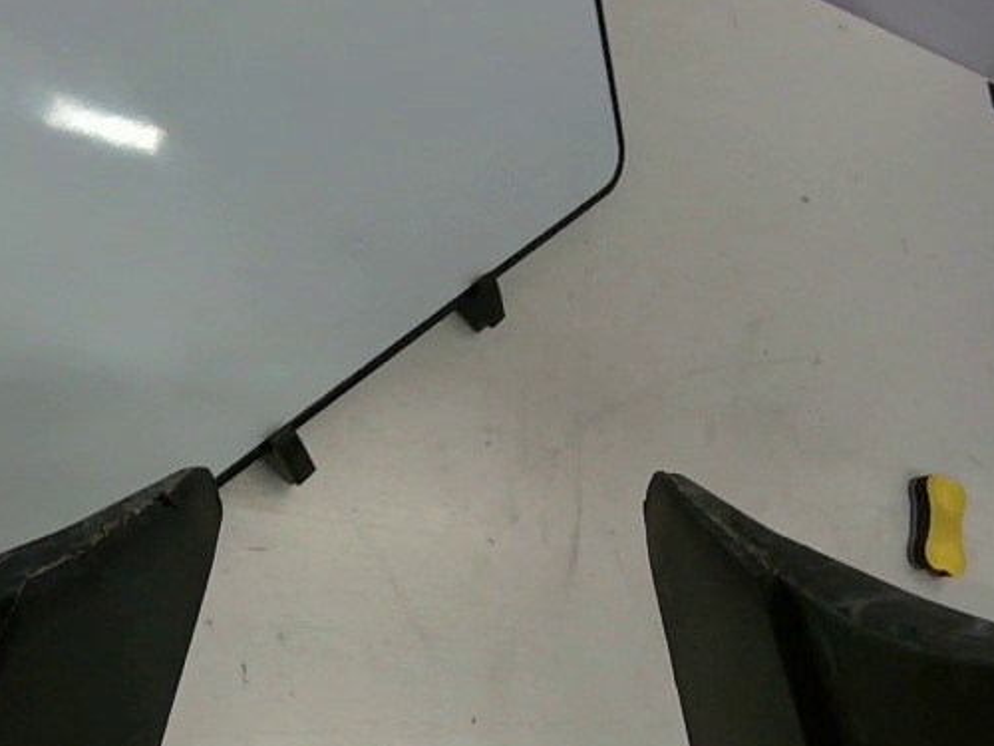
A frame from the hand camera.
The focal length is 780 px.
Does the yellow eraser measure less than 2.7 inches from side to side? (Y/N) -> Y
what is distance of the yellow eraser to the camera
Reply in plain English. -> Looking through the camera, the yellow eraser is about 21.8 inches away.
how far between the whiteboard at pixel (167, 166) and the yellow eraser at pixel (937, 548)
Reply in plain English. -> A string stretched from the whiteboard at pixel (167, 166) to the yellow eraser at pixel (937, 548) would measure 21.9 inches.
Looking at this picture, how long is the yellow eraser? Reply in plain English. -> The object referred to as the yellow eraser is roughly 2.8 inches long.
